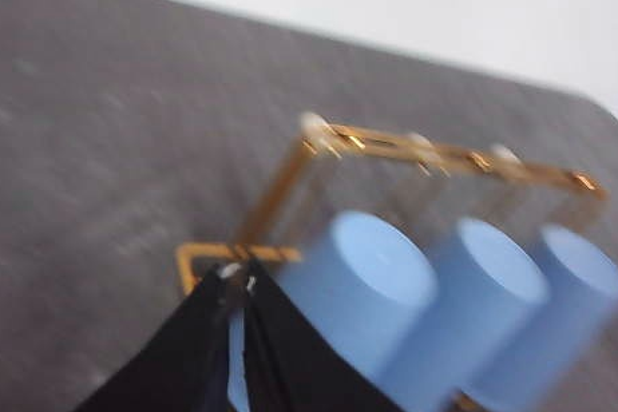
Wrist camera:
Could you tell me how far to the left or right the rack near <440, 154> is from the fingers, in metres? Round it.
0.12 m right.
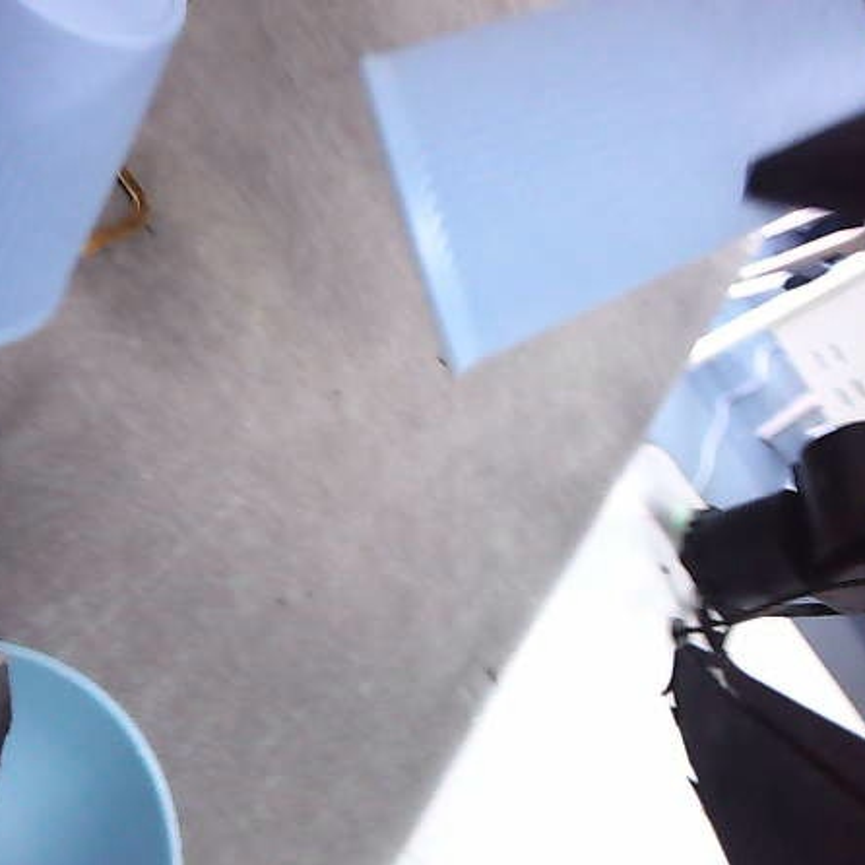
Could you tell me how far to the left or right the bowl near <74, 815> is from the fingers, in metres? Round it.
0.08 m left.
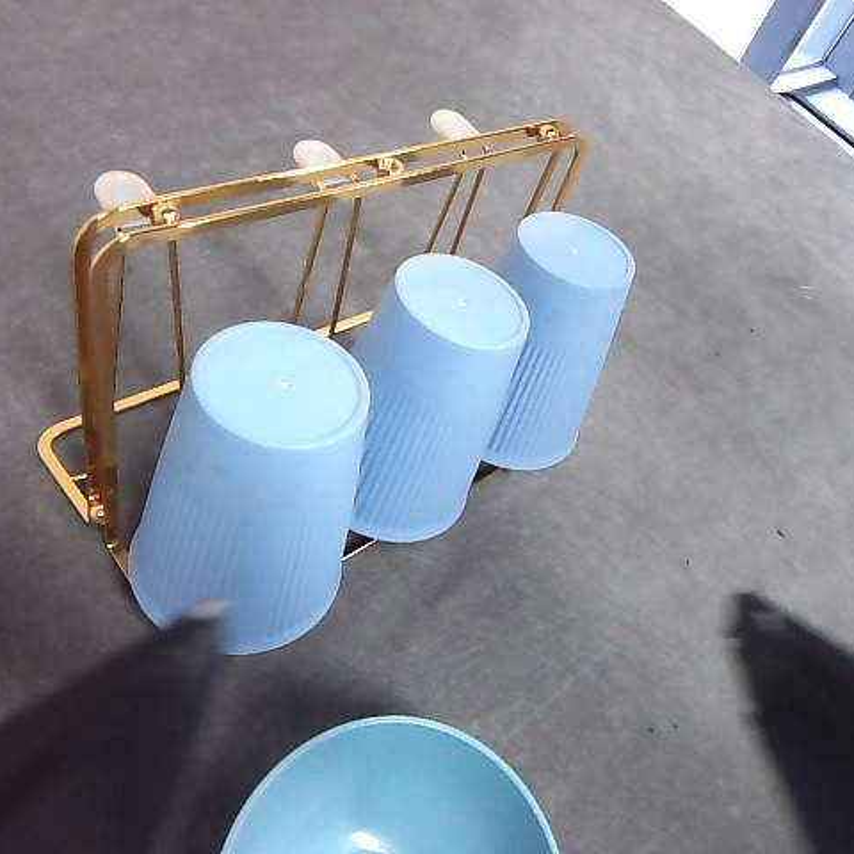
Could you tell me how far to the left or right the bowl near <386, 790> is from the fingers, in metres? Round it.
0.04 m left.
